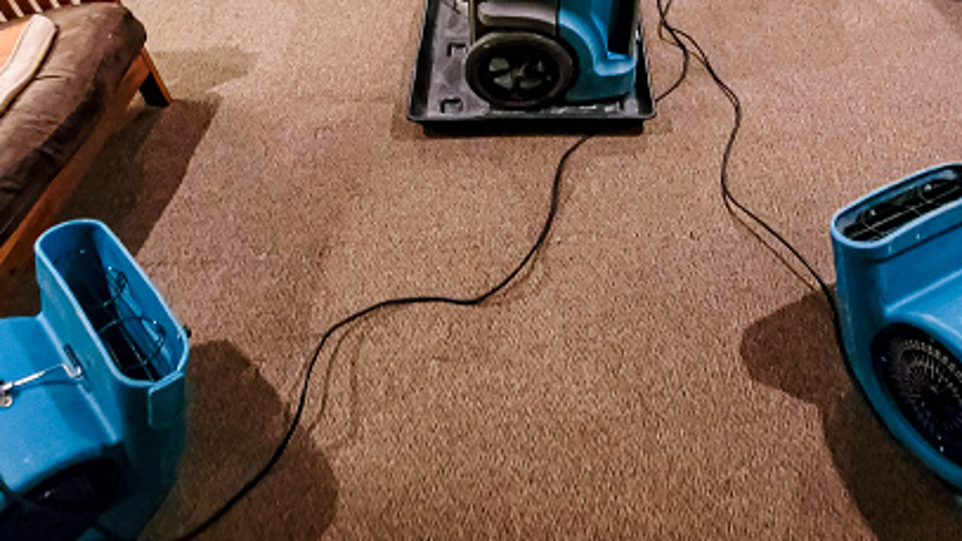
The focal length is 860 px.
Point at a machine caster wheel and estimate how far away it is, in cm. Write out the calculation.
Pixel: (518, 69)
Endpoints: (466, 67), (575, 72)
Size in the image = √((575 - 466)² + (72 - 67)²) = 109 px
Physical size ≈ 26.1 cm
Distance from the camera = focal length · physical size / size in the image = 860 · 26.1 / 109 = 205.9 cm
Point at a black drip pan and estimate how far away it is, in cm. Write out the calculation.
Pixel: (476, 112)
Endpoints: (419, 53), (639, 126)
Size in the image = √((639 - 419)² + (126 - 53)²) = 232 px
Physical size ≈ 60.4 cm
Distance from the camera = focal length · physical size / size in the image = 860 · 60.4 / 232 = 223.9 cm
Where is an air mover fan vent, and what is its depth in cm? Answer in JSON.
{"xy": [918, 201], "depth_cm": 145.8}
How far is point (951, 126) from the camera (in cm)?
209.7
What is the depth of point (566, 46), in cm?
199.1
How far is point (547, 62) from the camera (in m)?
2.032
